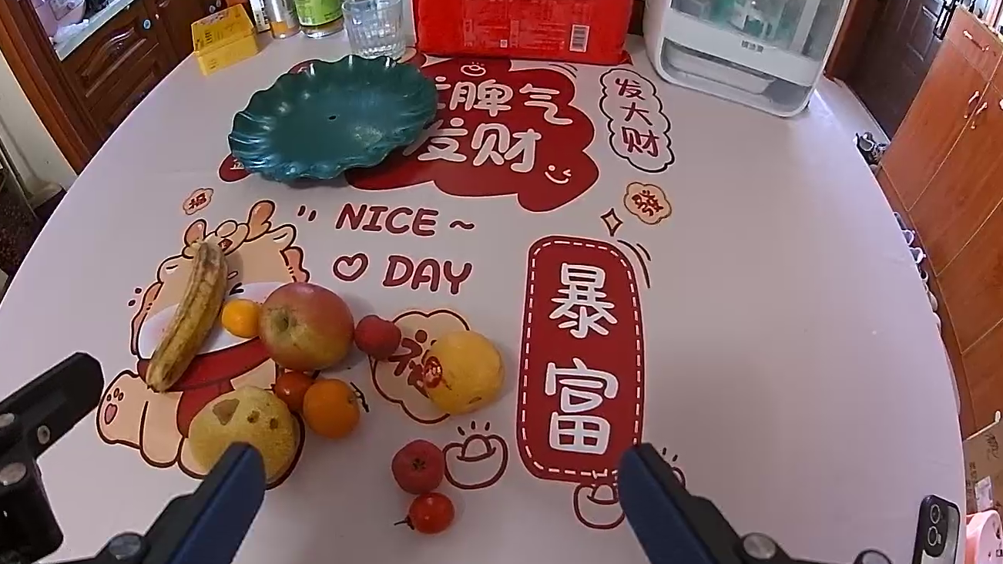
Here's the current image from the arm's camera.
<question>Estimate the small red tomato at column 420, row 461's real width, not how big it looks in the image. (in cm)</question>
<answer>Something like 3.4 cm.</answer>
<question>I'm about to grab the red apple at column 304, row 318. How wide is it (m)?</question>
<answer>Close to 0.068 m.</answer>
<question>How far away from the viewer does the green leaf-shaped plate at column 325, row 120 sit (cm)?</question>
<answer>I'd say 50.2 cm.</answer>
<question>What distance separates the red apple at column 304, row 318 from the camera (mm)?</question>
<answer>Depth: 307 mm.</answer>
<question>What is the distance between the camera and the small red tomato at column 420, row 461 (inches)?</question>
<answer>About 11.2 in.</answer>
